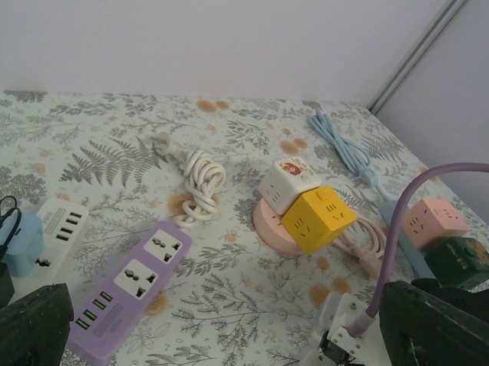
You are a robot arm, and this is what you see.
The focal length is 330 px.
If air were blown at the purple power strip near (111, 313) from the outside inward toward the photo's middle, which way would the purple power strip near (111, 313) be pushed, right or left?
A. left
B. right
B

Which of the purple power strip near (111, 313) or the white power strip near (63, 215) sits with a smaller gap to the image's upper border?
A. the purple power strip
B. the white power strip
B

